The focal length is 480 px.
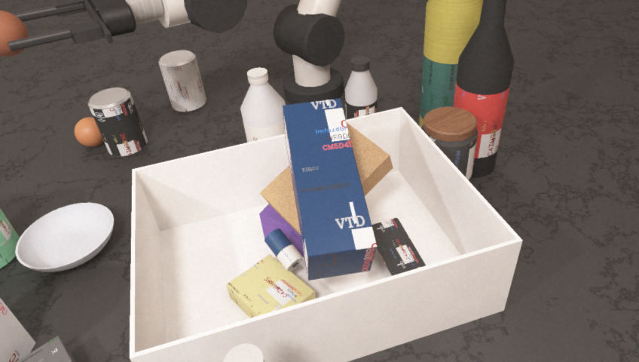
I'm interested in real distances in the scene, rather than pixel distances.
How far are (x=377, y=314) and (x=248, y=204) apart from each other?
1.036ft

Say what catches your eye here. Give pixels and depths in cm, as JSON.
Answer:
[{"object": "card", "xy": [396, 246], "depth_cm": 63.4}, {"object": "battery", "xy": [283, 250], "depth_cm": 59.6}, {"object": "box", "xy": [267, 288], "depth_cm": 58.7}, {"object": "can", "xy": [182, 81], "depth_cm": 96.2}]

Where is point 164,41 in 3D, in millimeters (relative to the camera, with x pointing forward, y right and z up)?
(1337, -433, 391)

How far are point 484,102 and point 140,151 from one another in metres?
0.62

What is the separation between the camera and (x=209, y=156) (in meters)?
0.67

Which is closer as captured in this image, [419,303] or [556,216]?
[419,303]

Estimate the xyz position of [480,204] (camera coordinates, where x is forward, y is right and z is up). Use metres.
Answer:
(0.557, 0.188, -0.027)

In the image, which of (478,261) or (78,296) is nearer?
(478,261)

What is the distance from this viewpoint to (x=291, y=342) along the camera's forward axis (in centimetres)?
48.4

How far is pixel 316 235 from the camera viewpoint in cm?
48.1

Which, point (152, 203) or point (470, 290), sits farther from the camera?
point (152, 203)

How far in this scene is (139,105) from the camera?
3.446 feet

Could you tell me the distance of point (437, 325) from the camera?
0.55m

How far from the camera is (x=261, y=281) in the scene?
1.955 feet

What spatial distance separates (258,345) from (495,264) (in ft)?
0.86

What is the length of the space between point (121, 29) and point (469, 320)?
0.59 m

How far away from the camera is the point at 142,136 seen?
903 mm

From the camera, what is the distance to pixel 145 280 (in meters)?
0.55
